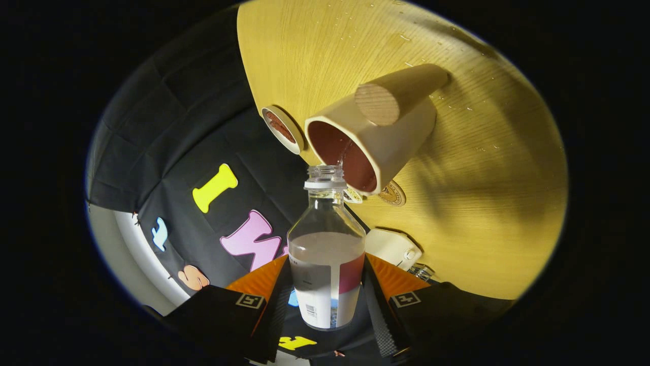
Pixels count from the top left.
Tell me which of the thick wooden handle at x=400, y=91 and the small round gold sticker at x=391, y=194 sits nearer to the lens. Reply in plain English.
Of the thick wooden handle at x=400, y=91 and the small round gold sticker at x=391, y=194, the lower depth value goes to the thick wooden handle.
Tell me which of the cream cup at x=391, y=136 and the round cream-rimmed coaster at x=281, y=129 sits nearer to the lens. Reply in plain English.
Of the cream cup at x=391, y=136 and the round cream-rimmed coaster at x=281, y=129, the lower depth value goes to the cream cup.
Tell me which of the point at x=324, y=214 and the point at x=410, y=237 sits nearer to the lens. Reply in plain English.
Of the point at x=324, y=214 and the point at x=410, y=237, the lower depth value goes to the point at x=324, y=214.
